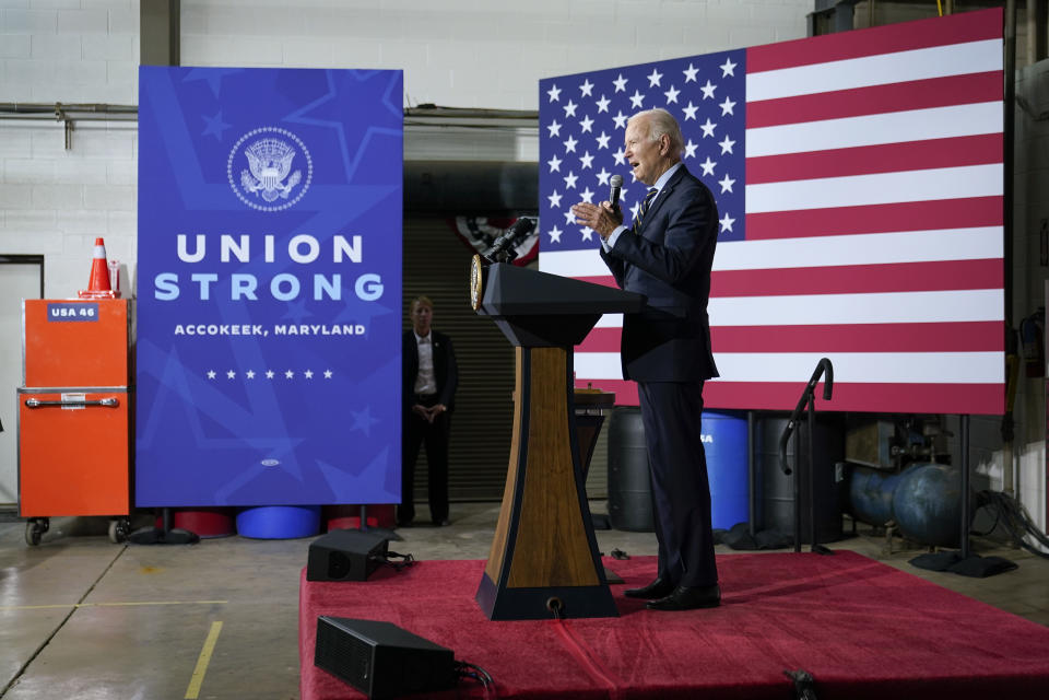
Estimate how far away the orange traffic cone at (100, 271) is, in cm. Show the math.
Edges: (96, 238), (97, 298)
Physical span ≈ 39.6 cm
Span in pixels = sqrt((97 - 96)^2 + (298 - 238)^2) = 60 px
Focal length ≈ 1050 px
Distance from the camera = focal length * physical span / span in pixels = 1050 * 39.6 / 60 = 693.0 cm
